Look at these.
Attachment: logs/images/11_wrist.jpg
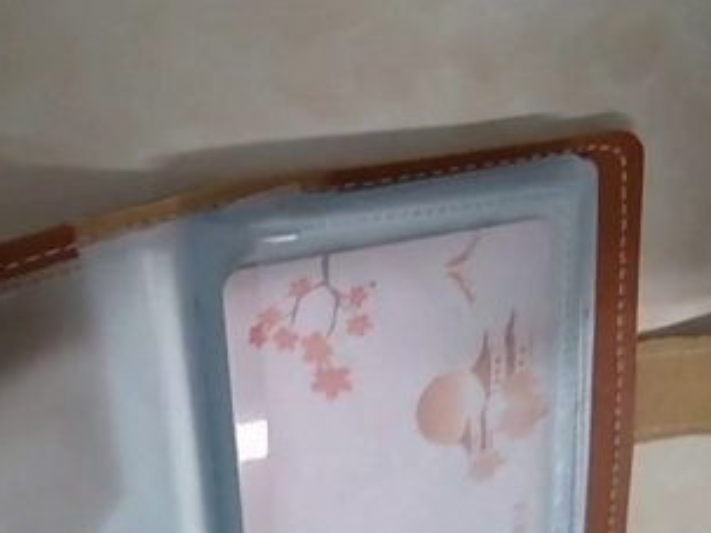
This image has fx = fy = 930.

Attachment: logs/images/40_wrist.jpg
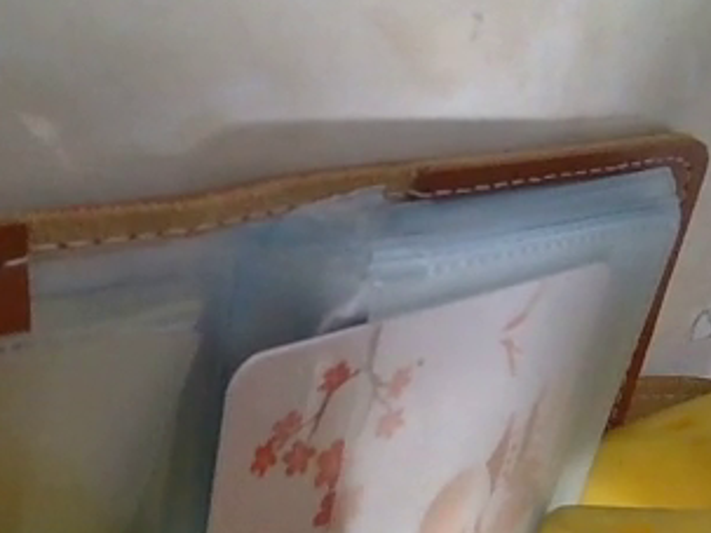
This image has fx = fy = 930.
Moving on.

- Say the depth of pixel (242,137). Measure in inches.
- about 3.2 inches
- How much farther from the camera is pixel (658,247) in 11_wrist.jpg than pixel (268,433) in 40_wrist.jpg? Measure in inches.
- 4.0 inches
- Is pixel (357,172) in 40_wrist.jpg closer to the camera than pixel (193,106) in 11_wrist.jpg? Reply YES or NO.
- YES
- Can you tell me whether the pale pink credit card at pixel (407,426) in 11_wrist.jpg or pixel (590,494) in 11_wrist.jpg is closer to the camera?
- the pale pink credit card at pixel (407,426) in 11_wrist.jpg
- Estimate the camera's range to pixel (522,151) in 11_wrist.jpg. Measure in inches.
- about 6.2 inches
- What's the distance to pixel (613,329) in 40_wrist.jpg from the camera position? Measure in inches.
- about 4.8 inches
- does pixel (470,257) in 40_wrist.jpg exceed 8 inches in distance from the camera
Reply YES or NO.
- NO
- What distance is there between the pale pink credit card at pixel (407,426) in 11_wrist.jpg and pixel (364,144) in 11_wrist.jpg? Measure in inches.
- about 1.8 inches
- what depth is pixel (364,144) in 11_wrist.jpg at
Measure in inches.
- about 5.8 inches
